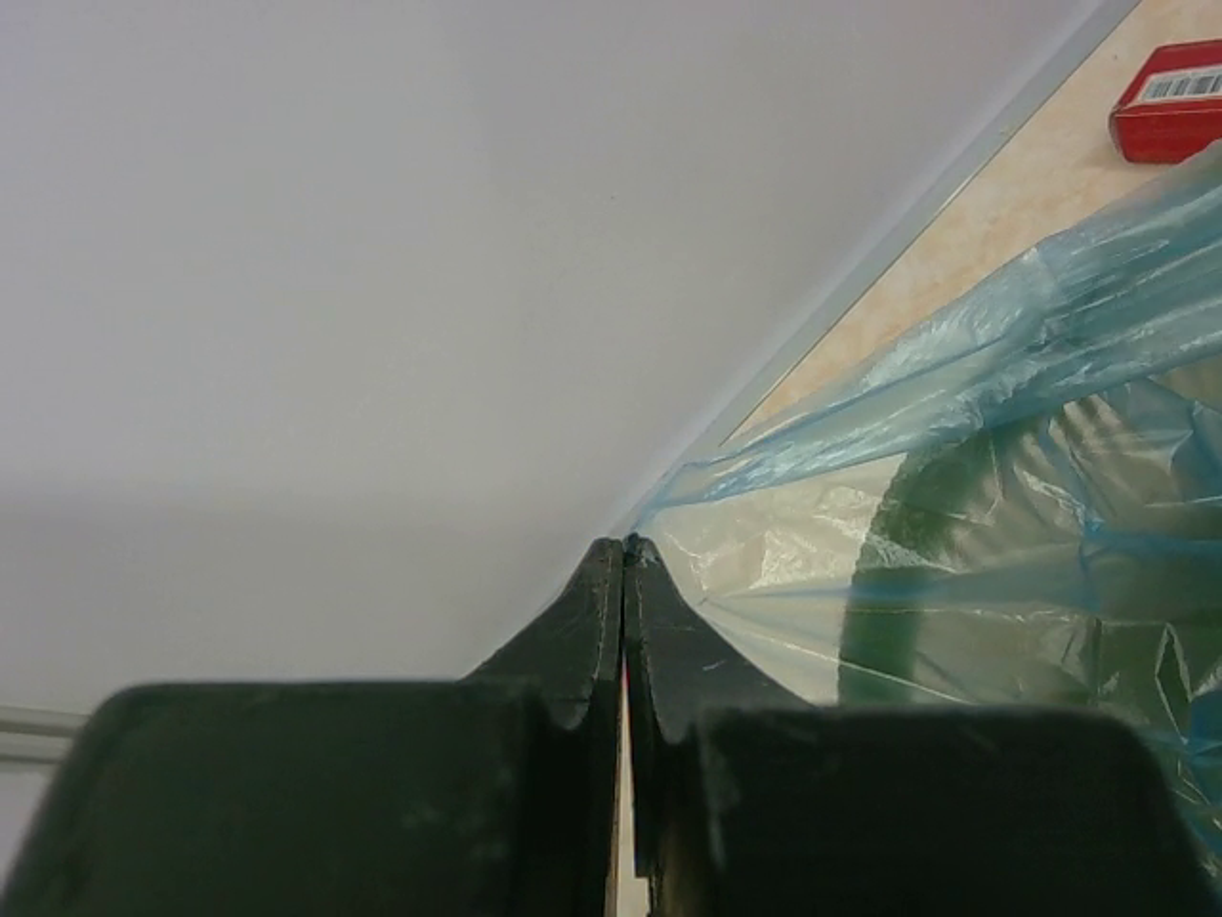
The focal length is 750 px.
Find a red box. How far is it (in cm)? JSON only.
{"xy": [1169, 113], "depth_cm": 40.3}
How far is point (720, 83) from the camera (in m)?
0.453
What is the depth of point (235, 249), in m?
0.409
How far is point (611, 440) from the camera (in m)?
0.596
